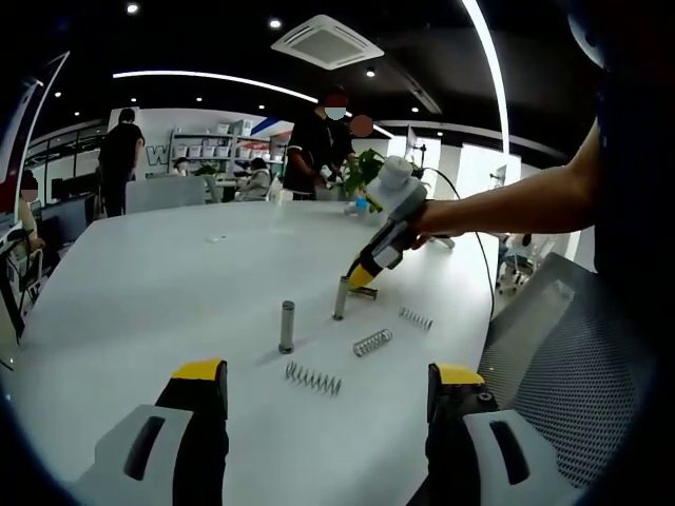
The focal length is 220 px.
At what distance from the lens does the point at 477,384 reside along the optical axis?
73 millimetres

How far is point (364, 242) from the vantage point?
2.185 ft

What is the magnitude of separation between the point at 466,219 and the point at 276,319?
0.917 feet

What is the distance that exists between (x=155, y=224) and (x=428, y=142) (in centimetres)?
576.3

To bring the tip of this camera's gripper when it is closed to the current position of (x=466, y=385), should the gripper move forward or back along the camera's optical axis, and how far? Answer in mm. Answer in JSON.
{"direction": "back", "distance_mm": 41}

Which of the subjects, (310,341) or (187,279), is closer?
(310,341)

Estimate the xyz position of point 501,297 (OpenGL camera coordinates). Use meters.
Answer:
(2.287, -0.484, -2.376)

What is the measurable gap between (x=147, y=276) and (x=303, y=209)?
90.9cm

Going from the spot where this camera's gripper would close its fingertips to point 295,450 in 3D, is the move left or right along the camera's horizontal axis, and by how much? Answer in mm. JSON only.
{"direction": "left", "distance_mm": 31}

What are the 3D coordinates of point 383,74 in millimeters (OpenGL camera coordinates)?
(866, 3234, -2757)

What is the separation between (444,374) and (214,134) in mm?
5795

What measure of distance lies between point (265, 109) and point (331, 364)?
6.01m

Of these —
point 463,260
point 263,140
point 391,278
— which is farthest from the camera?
point 263,140

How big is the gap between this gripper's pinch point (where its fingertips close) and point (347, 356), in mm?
119

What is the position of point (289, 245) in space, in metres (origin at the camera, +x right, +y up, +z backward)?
(-0.109, 0.043, -0.552)

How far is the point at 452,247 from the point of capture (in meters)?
0.79

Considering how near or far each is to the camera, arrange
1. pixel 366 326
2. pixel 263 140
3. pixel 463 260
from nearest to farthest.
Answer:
1. pixel 366 326
2. pixel 463 260
3. pixel 263 140

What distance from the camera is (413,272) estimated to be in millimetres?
489

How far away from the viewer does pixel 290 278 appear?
1.249 feet

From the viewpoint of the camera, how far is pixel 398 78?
9.201ft

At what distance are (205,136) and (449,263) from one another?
5686 millimetres

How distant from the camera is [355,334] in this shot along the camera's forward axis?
26.4 centimetres

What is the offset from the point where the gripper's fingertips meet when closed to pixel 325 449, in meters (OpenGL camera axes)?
(-0.009, -0.081, -0.007)

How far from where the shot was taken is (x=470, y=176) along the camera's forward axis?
4142 mm

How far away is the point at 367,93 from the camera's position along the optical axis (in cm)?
361.9

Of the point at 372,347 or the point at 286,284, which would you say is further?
the point at 286,284
